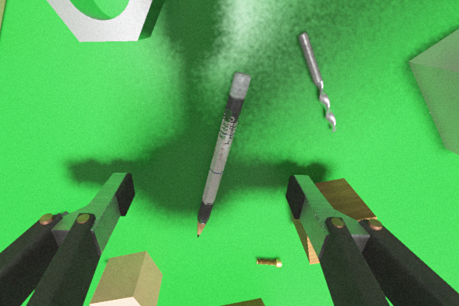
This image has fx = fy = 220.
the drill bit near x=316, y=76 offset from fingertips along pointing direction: 8 mm
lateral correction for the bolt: Right
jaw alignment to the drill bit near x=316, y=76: Right: 50 mm / up: 59 mm
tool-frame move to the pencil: Right: 7 mm / up: 22 mm / forward: 6 mm
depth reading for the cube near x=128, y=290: 149 mm
